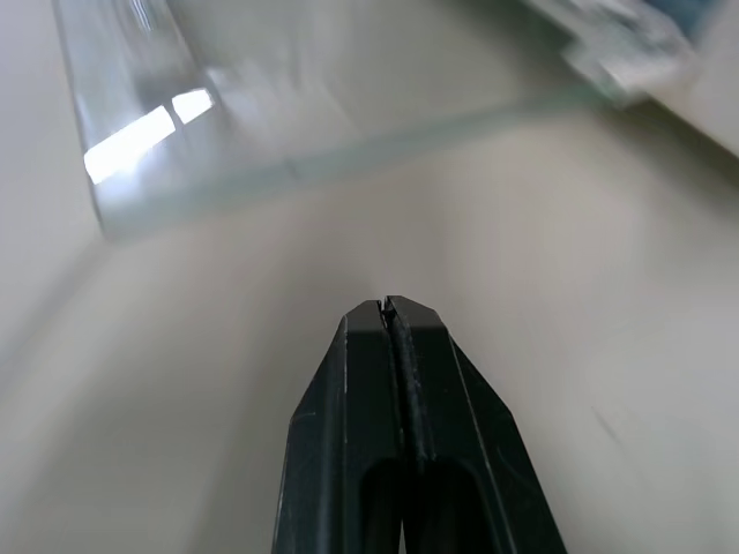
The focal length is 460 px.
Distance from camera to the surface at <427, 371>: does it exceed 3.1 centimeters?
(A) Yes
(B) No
(A)

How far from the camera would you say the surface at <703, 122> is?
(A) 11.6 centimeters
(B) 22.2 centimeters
(A)

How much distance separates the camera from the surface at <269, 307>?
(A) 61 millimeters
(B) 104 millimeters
(B)

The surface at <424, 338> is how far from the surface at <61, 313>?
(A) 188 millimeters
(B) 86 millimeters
(B)

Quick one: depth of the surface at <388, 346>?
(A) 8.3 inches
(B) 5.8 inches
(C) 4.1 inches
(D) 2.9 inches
(D)

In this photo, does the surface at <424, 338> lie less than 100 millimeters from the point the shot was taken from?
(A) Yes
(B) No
(A)

